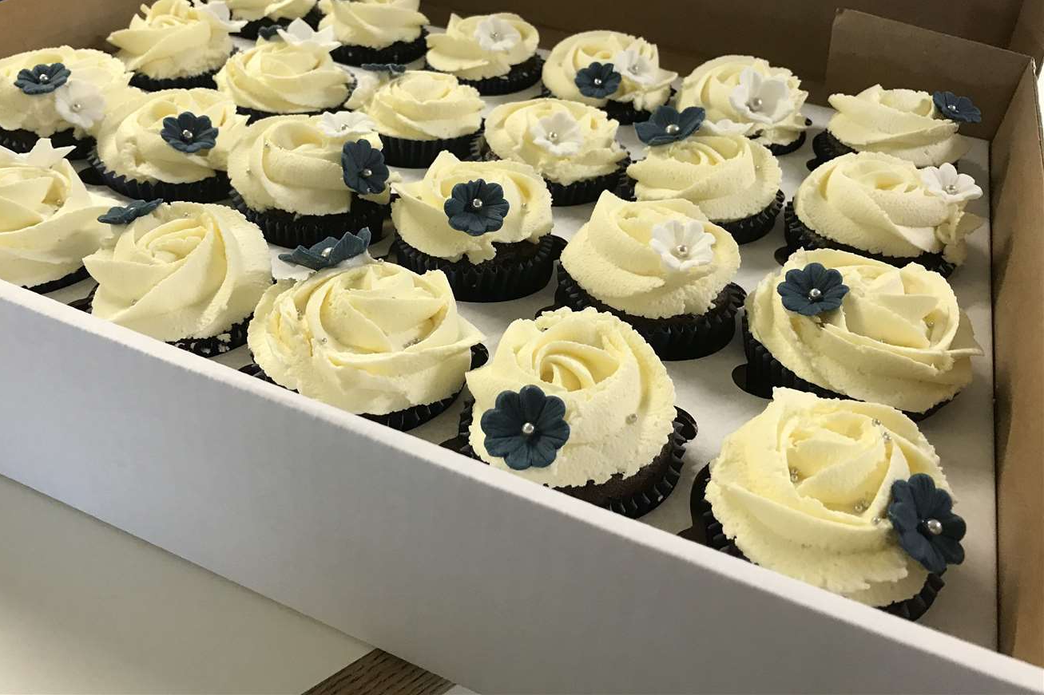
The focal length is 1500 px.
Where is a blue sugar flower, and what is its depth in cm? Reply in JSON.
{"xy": [926, 523], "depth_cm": 40.7}
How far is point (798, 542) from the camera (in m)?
0.417
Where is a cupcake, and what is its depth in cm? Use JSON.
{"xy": [834, 499], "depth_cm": 42.2}
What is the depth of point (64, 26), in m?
0.674
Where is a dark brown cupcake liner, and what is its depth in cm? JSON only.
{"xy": [728, 546], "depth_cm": 42.9}
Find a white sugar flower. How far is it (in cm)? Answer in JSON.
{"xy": [682, 245], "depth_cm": 51.0}
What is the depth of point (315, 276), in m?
0.489
